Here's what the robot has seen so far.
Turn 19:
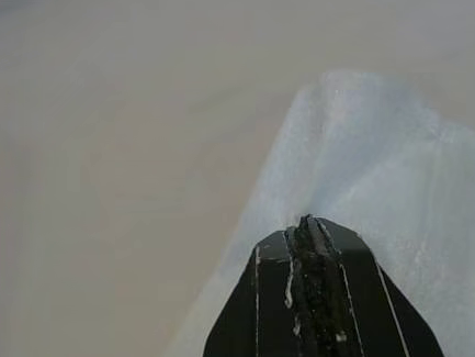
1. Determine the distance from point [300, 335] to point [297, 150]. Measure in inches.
3 inches
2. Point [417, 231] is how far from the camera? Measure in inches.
4 inches
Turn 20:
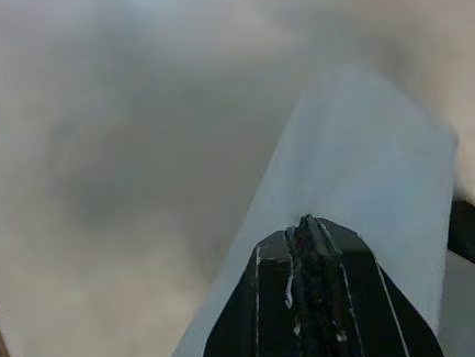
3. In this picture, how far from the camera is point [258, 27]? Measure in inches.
24 inches
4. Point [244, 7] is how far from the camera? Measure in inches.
24 inches
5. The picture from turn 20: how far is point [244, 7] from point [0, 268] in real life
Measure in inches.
20 inches
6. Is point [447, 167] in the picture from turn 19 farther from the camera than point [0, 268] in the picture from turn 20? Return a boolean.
false
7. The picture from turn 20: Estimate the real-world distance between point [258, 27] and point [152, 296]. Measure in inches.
16 inches
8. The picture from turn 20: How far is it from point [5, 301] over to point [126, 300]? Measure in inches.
7 inches
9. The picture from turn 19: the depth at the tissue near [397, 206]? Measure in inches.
5 inches
